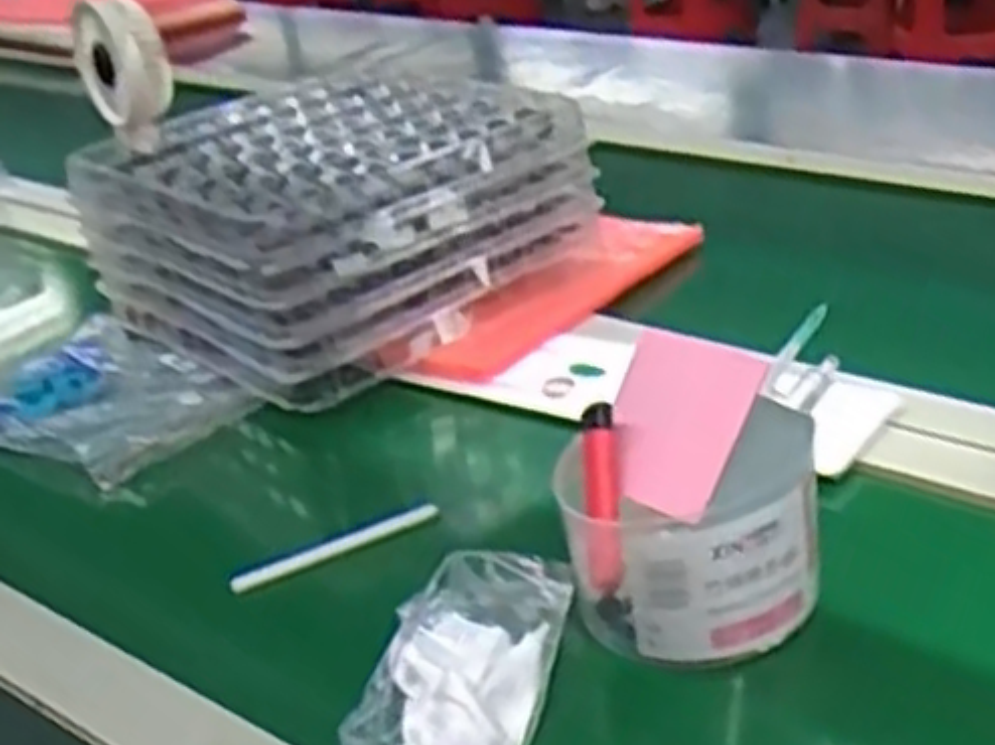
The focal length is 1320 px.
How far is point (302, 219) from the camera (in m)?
0.84
